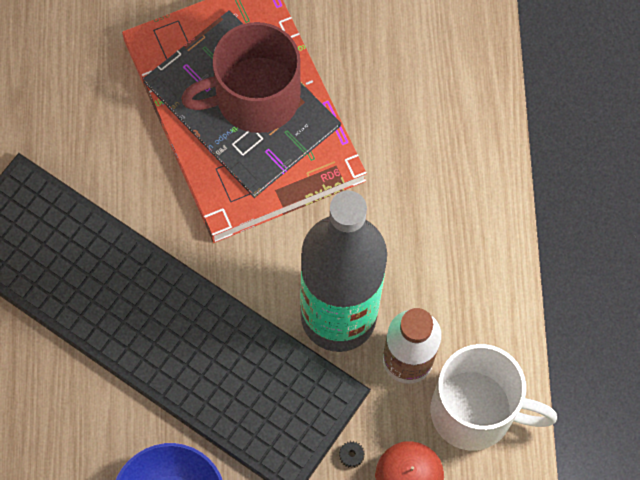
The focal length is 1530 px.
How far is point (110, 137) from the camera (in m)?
1.59
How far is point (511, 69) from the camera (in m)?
1.62
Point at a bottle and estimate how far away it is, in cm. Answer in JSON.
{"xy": [411, 345], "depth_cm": 140.9}
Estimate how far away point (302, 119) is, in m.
1.56
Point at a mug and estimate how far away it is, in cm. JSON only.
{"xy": [482, 398], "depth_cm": 149.5}
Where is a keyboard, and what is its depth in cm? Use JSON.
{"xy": [168, 329], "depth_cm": 150.4}
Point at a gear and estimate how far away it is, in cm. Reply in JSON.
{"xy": [355, 450], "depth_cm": 146.8}
